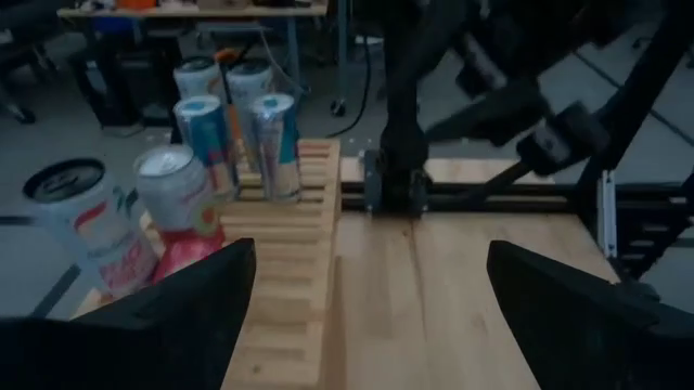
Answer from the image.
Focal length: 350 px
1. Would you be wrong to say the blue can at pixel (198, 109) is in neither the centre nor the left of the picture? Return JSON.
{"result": "yes"}
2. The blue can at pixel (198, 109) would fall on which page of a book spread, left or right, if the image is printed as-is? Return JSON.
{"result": "left"}
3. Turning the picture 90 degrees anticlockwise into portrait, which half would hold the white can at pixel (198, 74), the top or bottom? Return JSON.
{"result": "bottom"}
